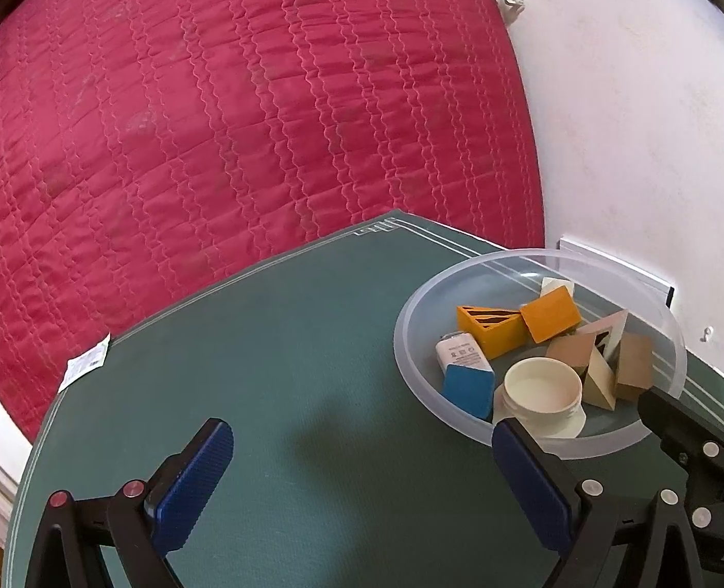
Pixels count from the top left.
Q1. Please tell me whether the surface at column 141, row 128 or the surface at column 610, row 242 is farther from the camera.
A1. Depth comparison of the surface at column 141, row 128 and the surface at column 610, row 242: the farther is the surface at column 610, row 242.

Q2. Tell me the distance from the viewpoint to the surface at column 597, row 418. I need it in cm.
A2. From where the picture was taken, the surface at column 597, row 418 is about 14.8 centimeters away.

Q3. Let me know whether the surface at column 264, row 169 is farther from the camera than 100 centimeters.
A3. No.

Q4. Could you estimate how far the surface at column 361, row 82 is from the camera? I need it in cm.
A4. The surface at column 361, row 82 sits 54.6 centimeters from the camera.

